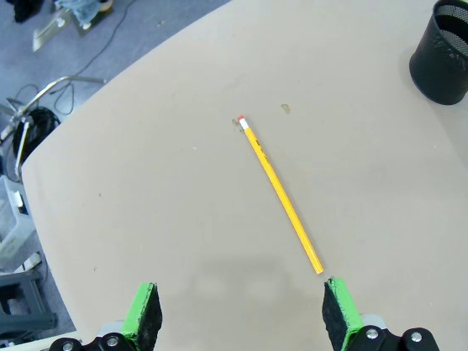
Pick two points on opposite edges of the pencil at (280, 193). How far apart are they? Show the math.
True size ≈ 18.5 cm
Opposite edges: (241, 116), (321, 272)
Size in the image = √((321 − 241)² + (272 − 116)²) = 175 px
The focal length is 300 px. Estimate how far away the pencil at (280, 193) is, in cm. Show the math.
Distance from the camera = focal length × true size / size in the image = 300 × 18.5 / 175 = 31.7 cm
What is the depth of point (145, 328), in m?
0.120
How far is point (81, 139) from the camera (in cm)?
38.2
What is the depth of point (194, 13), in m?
1.379
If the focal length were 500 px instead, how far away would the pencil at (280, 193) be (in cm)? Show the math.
Distance from the camera = focal length × true size / size in the image = 500 × 18.5 / 175 = 52.9 cm
